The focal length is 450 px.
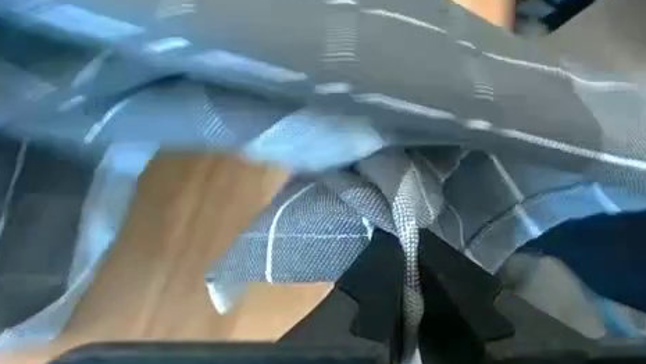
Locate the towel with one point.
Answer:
(403, 197)

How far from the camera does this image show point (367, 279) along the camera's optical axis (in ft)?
0.249

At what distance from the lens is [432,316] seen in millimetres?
80

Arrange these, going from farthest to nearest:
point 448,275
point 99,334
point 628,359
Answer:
1. point 99,334
2. point 448,275
3. point 628,359

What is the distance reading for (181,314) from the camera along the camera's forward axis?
10.21 inches

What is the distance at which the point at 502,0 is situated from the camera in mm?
472

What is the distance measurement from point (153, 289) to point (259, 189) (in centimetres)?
8.5

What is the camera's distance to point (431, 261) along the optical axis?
8.4 cm

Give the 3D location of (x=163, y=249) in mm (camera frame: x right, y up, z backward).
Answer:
(-91, -38, -267)

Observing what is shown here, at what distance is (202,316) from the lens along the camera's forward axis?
0.863ft

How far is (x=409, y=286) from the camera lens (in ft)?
0.295

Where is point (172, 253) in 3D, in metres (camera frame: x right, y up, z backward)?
(-0.086, -0.041, -0.268)

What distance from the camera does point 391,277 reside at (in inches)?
3.04

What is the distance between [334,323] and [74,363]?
0.110 ft

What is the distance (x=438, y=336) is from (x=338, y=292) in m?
0.020

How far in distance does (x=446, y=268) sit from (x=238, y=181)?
0.228 metres

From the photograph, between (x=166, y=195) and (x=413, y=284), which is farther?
(x=166, y=195)

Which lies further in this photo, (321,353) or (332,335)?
(332,335)
